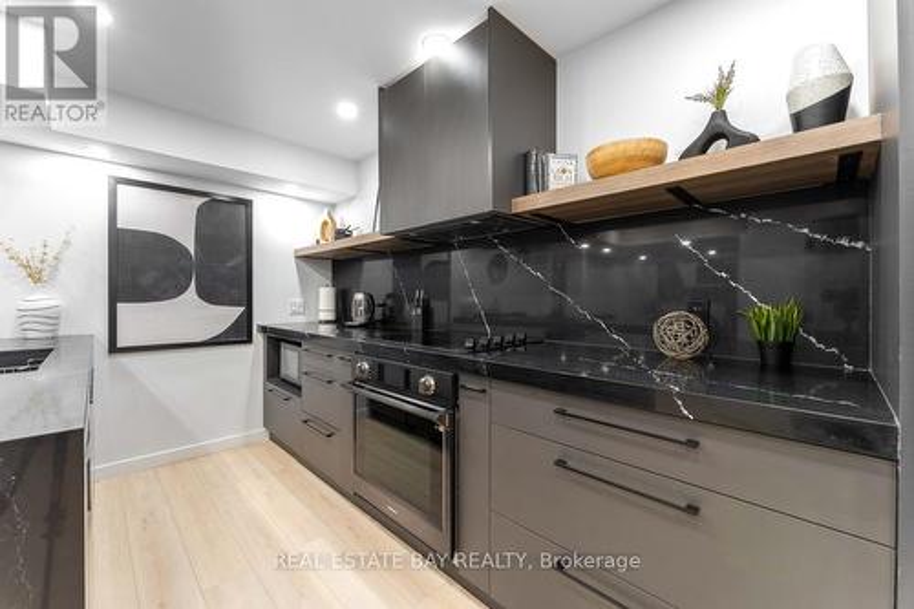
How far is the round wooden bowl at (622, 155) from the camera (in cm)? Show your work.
Opposite edges: (585, 164), (668, 145)
Actual size ≈ 30.2 cm
Size in the image = √((668 - 585)² + (164 - 145)²) = 85 px
Focal length ≈ 380 px
Distance = focal length × actual size / size in the image = 380 × 30.2 / 85 = 135.0 cm
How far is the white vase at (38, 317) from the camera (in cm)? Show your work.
Opposite edges: (15, 314), (62, 314)
Actual size ≈ 25.9 cm
Size in the image = 62 - 15 = 47 px
Distance = focal length × actual size / size in the image = 380 × 25.9 / 47 = 209.4 cm
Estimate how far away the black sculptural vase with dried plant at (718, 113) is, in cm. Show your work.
Opposite edges: (719, 66), (743, 145)
Actual size ≈ 27.5 cm
Size in the image = √((743 - 719)² + (145 - 66)²) = 83 px
Distance = focal length × actual size / size in the image = 380 × 27.5 / 83 = 125.9 cm
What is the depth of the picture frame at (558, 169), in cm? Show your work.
Opposite edges: (558, 152), (558, 188)
Actual size ≈ 15.3 cm
Size in the image = 188 - 152 = 36 px
Distance = focal length × actual size / size in the image = 380 × 15.3 / 36 = 161.5 cm
